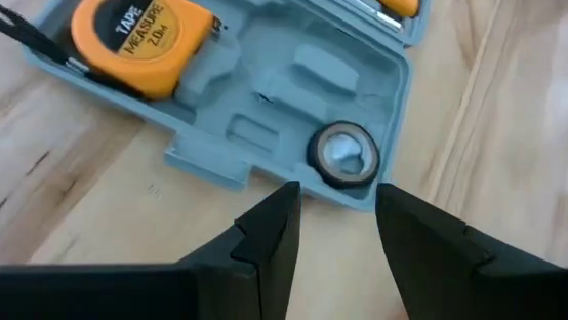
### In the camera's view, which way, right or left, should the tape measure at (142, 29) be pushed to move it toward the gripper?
Right.

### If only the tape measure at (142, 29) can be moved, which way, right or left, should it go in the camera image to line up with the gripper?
Right.

